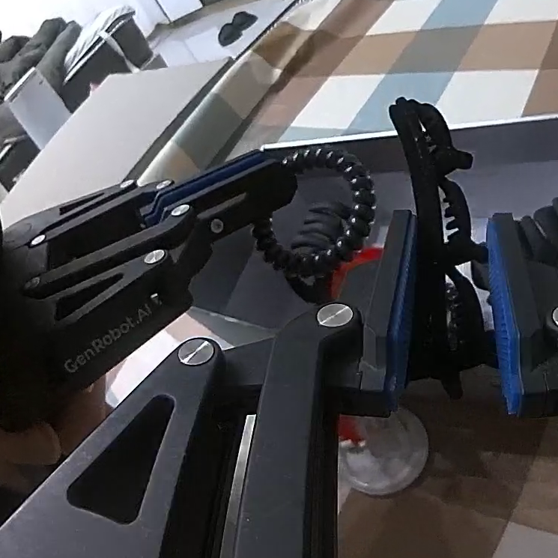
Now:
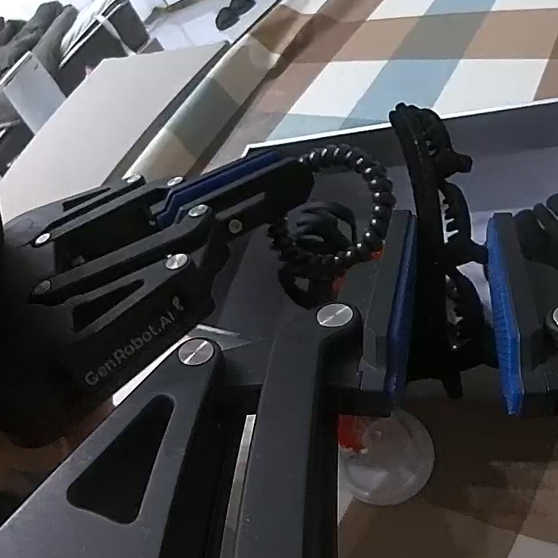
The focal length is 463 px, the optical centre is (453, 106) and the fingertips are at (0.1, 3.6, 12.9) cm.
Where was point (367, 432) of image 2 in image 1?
[364, 424]
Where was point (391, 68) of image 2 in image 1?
[389, 81]
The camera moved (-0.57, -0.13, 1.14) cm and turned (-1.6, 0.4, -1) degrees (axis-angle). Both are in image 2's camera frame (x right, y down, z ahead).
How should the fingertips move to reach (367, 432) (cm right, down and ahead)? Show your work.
Same point in image 1: (364, 424)
Lens distortion: large, but it mostly cancels out here
Without the rotation = (364, 424) rotated by (1.6, -0.4, 1) degrees = (357, 404)
Parallax in y = 404 - 432 = -28 px
Pixels from centre = 404 - 106 = 298 px
Depth = (focal length * move down - pixels from centre * move ahead) / parallax = (463 * (-0.13) - 298 * 1.14) / (-28) = (-60.19 - 339.72) / (-28) = -399.91 / (-28) = 14.3 cm
Right of the camera: about -3.3 cm
Down from the camera: about 12.5 cm
Offset = (right, down, depth) - fingertips = (-3.3, 12.5, 14.3) - (0.1, 3.6, 12.9) = (-3.4, 8.9, 1.4) cm
Would closing now pinch that exact spot? no
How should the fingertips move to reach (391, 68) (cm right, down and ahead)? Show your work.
Same point in image 1: (389, 81)
Lens distortion: small
Without the rotation = (389, 81) rotated by (1.6, -0.4, 1) degrees = (386, 67)
Parallax in x = 386 - 391 = -5 px, too small to triangulate
Estimated depth: about 34.3 cm
Right of the camera = (x - centre x) * depth / focal length = (391 - 453) * 34.3 / 463 = -4.6 cm
Down from the camera = (y - centre y) * depth / focal length = (68 - 106) * 34.3 / 463 = -2.8 cm
Offset = (right, down, depth) - fingertips = (-4.6, -2.8, 34.3) - (0.1, 3.6, 12.9) = (-4.7, -6.4, 21.4) cm
Would closing now pinch that exact spot? no
